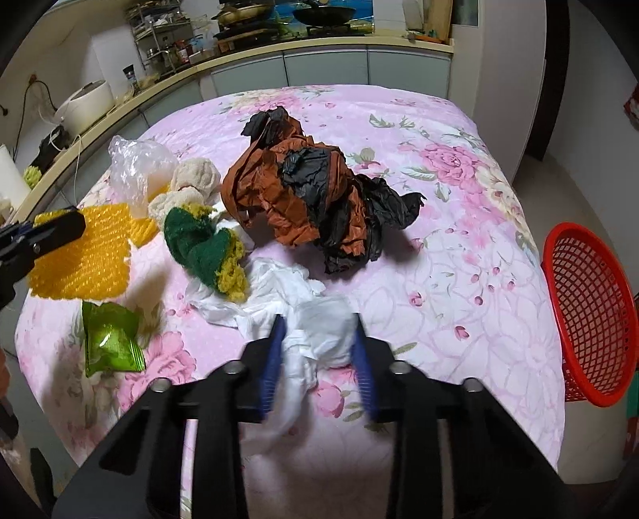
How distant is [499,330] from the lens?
0.11m

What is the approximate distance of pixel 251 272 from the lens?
0.469ft

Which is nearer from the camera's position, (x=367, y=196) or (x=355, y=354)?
(x=355, y=354)

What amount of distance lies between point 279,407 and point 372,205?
12.1cm

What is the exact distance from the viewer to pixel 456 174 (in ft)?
0.62

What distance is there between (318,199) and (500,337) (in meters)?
0.13

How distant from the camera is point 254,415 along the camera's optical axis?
0.202ft

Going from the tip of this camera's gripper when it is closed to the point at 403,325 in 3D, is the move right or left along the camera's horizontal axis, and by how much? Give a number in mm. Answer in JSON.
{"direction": "right", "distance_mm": 44}

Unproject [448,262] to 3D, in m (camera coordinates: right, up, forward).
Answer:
(0.083, 0.000, 0.140)

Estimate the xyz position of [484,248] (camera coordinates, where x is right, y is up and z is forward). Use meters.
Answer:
(0.115, 0.009, 0.141)

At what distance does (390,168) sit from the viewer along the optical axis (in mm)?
204

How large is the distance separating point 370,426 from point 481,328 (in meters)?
0.08

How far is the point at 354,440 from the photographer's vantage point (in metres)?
0.09

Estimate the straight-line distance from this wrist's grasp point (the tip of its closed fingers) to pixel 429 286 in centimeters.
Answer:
6.8

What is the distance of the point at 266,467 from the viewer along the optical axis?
86 millimetres

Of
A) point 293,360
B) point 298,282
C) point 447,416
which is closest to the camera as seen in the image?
point 447,416

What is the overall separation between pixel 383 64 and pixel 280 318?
1140 mm

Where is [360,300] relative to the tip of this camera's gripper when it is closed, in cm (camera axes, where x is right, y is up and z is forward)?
(2.3, 1.6, 0.5)

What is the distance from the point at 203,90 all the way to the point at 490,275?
1340 millimetres

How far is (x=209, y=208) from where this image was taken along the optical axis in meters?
0.15

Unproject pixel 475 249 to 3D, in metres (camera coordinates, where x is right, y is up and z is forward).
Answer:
(0.108, 0.009, 0.142)

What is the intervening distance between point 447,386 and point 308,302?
0.07 meters

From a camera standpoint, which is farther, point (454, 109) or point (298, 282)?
point (454, 109)

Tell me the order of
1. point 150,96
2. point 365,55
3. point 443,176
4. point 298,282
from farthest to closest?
1. point 365,55
2. point 150,96
3. point 443,176
4. point 298,282

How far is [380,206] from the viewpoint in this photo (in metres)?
0.14

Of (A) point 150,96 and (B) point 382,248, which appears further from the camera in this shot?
(A) point 150,96

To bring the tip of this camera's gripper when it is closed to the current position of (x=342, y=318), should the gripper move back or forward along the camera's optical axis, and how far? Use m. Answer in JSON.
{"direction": "back", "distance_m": 0.024}
